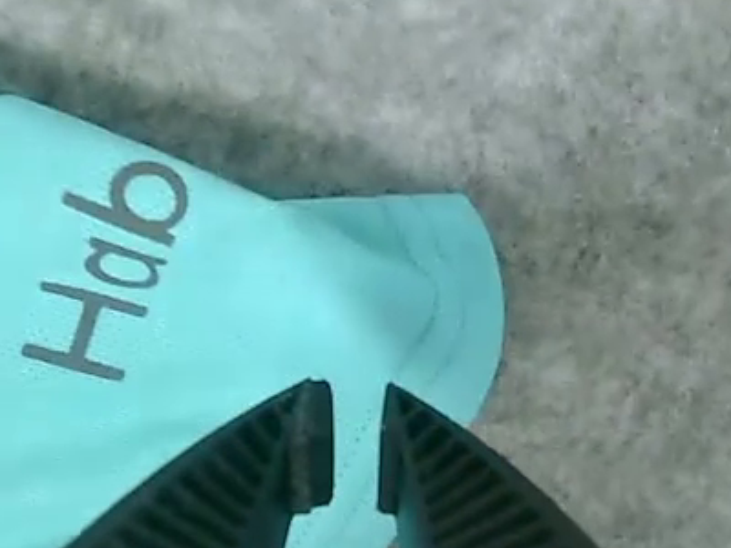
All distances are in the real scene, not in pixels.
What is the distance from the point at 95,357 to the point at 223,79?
0.06 meters

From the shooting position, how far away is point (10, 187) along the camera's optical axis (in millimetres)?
142

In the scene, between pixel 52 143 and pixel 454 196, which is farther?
pixel 454 196

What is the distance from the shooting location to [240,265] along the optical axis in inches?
5.79

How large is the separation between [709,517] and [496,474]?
104 millimetres

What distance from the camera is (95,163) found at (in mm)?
142

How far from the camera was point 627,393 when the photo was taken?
0.575ft

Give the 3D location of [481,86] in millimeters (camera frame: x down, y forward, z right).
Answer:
(-36, 158, 22)

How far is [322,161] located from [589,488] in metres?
0.09

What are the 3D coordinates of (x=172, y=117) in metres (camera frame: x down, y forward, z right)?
(-0.029, 0.156, -0.036)

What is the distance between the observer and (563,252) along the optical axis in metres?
0.17

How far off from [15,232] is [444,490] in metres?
0.09

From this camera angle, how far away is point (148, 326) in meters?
0.15

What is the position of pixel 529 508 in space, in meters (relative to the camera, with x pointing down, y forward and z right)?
(0.029, 0.100, 0.020)

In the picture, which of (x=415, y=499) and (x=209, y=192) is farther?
(x=209, y=192)

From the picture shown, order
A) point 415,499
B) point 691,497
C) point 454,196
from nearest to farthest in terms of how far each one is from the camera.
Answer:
1. point 415,499
2. point 454,196
3. point 691,497

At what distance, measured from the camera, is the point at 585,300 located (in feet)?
0.56

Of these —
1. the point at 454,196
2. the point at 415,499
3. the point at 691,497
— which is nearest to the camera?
the point at 415,499

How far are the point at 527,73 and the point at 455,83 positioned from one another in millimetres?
14

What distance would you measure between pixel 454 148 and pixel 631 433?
74mm

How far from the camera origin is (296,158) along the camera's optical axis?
0.16 metres

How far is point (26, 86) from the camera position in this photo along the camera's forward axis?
15.3cm
